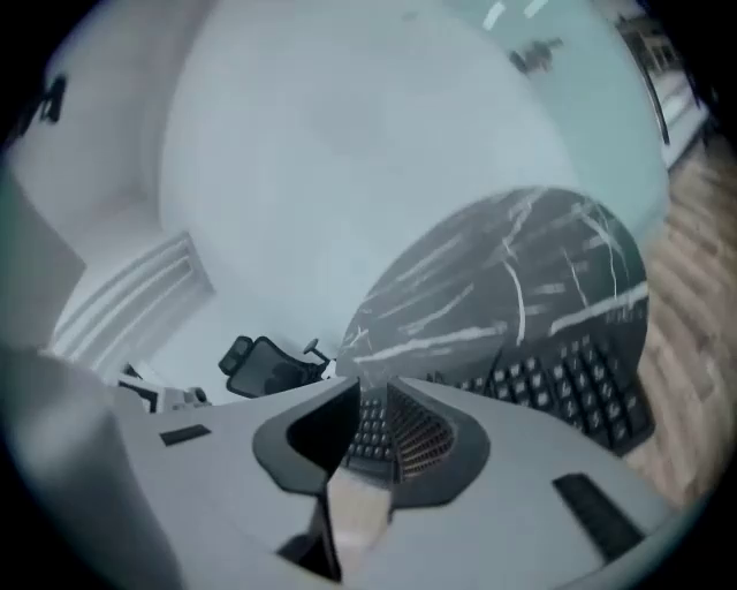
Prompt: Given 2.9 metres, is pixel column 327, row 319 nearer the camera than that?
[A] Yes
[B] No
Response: A

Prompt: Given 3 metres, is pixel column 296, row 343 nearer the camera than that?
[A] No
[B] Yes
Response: B

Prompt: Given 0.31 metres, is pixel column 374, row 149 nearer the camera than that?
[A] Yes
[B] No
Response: B

